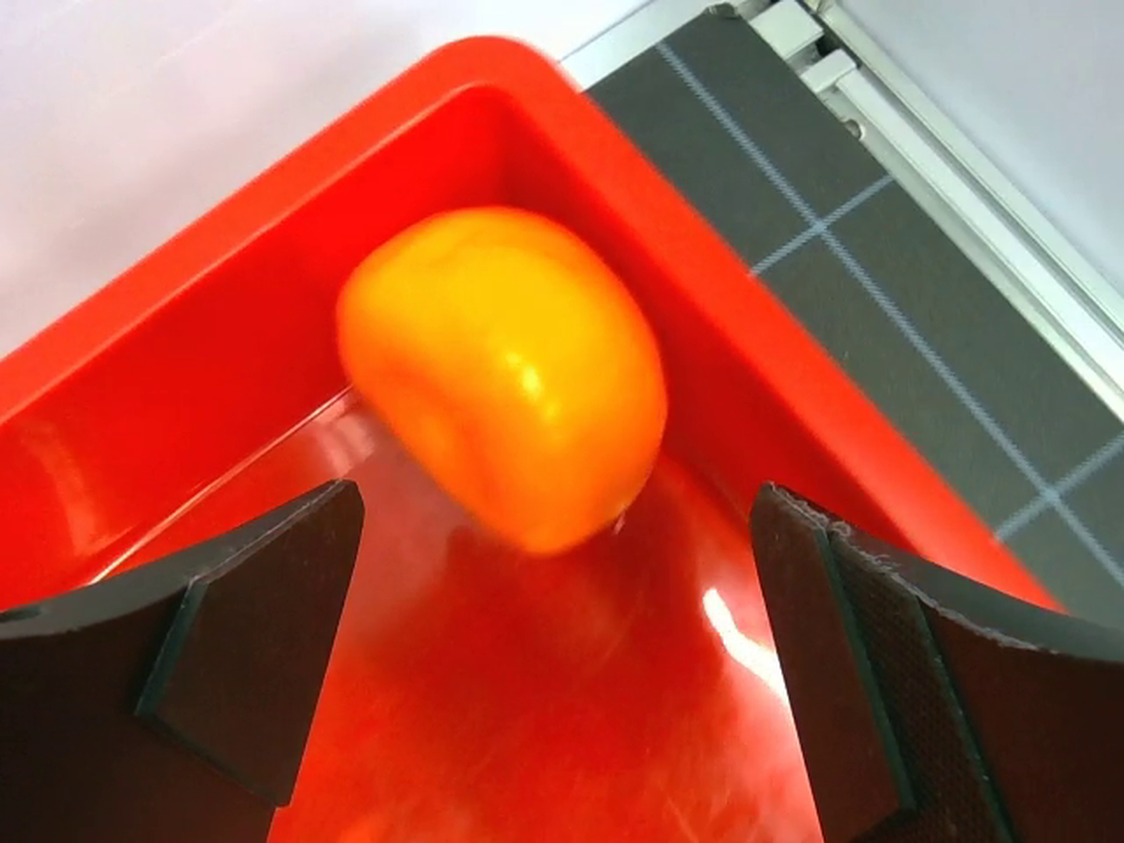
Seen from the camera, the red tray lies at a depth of 0.194 meters.
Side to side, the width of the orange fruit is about 0.082 meters.
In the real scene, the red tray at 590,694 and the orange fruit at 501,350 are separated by 0.110 meters, point to point.
